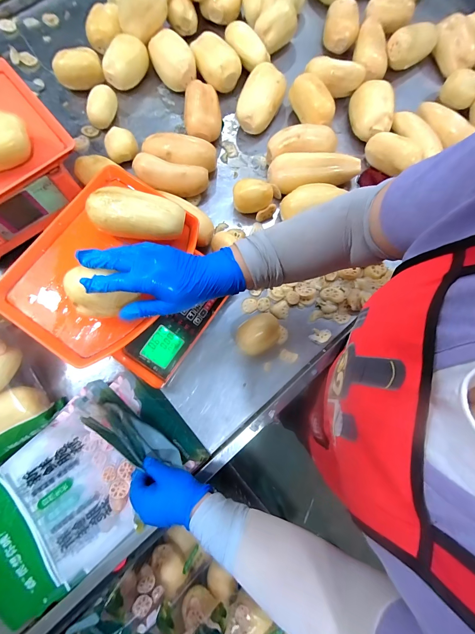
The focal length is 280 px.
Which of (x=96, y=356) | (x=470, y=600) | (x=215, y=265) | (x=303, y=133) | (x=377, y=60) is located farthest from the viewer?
(x=377, y=60)

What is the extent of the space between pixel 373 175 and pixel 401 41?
32.8 cm

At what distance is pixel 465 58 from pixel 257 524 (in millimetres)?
1049

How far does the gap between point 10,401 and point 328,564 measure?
496 millimetres

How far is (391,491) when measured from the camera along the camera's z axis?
19.5 cm

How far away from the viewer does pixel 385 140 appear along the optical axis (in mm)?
559

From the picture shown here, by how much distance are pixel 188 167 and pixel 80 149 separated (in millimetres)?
259

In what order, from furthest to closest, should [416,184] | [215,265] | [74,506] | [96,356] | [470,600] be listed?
[74,506], [96,356], [215,265], [416,184], [470,600]

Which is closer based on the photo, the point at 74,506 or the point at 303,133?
the point at 74,506

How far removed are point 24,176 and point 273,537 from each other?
665mm

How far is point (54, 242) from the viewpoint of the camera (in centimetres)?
44.3

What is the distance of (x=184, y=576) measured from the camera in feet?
1.78

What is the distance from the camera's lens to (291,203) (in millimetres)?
519

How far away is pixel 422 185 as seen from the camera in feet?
0.84

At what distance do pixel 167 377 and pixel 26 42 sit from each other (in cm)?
87.7

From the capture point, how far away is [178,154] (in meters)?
0.56

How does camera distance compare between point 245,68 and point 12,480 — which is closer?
point 12,480

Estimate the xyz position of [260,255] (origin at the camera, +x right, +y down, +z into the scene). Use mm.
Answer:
(29, -78, 352)

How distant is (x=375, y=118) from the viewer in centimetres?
58.6

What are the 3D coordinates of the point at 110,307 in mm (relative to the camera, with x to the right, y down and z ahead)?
(-167, -12, 367)

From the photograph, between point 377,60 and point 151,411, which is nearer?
point 151,411

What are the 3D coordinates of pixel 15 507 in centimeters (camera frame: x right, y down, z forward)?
(-35.0, 30.0, 44.1)

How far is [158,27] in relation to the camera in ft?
2.00
